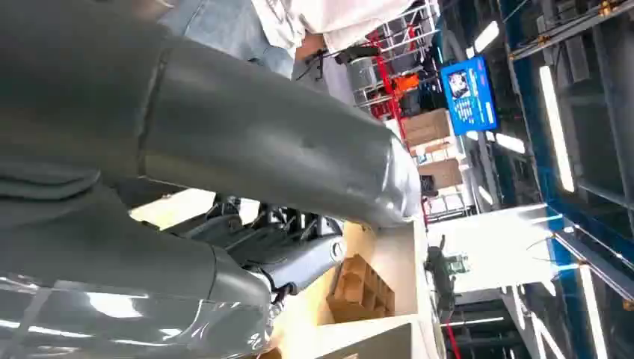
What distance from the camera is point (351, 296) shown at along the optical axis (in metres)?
0.714

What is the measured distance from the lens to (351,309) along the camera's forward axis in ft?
2.321
